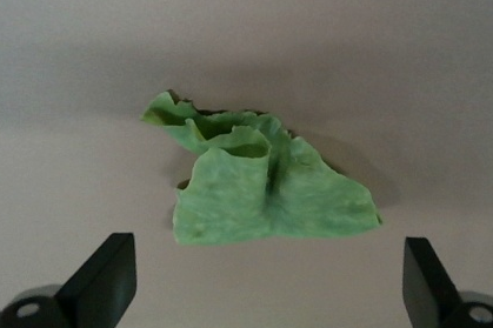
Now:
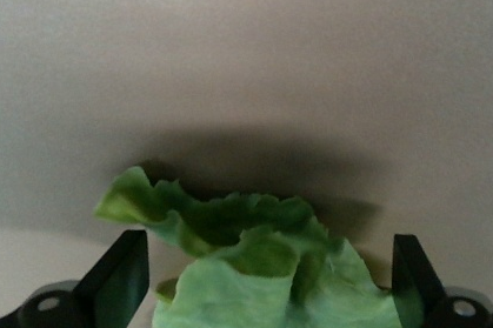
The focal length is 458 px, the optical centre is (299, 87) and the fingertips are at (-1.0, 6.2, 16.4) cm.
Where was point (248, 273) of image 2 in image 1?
[238, 155]
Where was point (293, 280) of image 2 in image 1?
[269, 167]
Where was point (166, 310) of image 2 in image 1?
[184, 193]
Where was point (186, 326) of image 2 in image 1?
[196, 216]
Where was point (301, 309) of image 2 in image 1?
[276, 195]
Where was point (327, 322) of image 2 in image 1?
[294, 202]
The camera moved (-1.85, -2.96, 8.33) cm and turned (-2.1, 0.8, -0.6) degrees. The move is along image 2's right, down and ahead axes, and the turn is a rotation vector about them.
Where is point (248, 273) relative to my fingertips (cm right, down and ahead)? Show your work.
Same point in image 1: (238, 155)
Lens distortion: small
Without the rotation = (238, 155) rotated by (2.1, -0.8, 0.6) degrees = (231, 137)
Parallax in y = 137 − 273 = -136 px
Pixels from centre = 137 − 87 = 50 px
Depth = (focal length × move down − pixels from centre × move ahead) / parallax = (458 × (-2.96) − 50 × 8.33) / (-136) = (-1355.68 − 416.5) / (-136) = -1772.18 / (-136) = 13.0 cm
Right of the camera = (x − centre x) × depth / focal length = (248 − 299) × 13.0 / 458 = -1.4 cm
Down from the camera = (y − centre y) × depth / focal length = (273 − 87) × 13.0 / 458 = 5.3 cm
Offset = (right, down, depth) − fingertips = (-1.4, 5.3, 13.0) − (-1.0, 6.2, 16.4) = (-0.4, -0.9, -3.4) cm
Between the fingers? maybe
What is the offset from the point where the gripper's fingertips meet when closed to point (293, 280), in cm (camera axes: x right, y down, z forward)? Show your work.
Same point in image 1: (269, 167)
Lens distortion: small
Without the rotation = (269, 167) rotated by (2.1, -0.8, 0.6) degrees = (262, 150)
Parallax in y = 150 − 280 = -130 px
Pixels from centre = 150 − 87 = 63 px
Depth = (focal length × move down − pixels from centre × move ahead) / parallax = (458 × (-2.96) − 63 × 8.33) / (-130) = (-1355.68 − 524.79) / (-130) = -1880.47 / (-130) = 14.5 cm
Right of the camera = (x − centre x) × depth / focal length = (293 − 299) × 14.5 / 458 = -0.2 cm
Down from the camera = (y − centre y) × depth / focal length = (280 − 87) × 14.5 / 458 = 6.1 cm
Offset = (right, down, depth) − fingertips = (-0.2, 6.1, 14.5) − (-1.0, 6.2, 16.4) = (0.8, -0.1, -1.9) cm
Between the fingers? yes
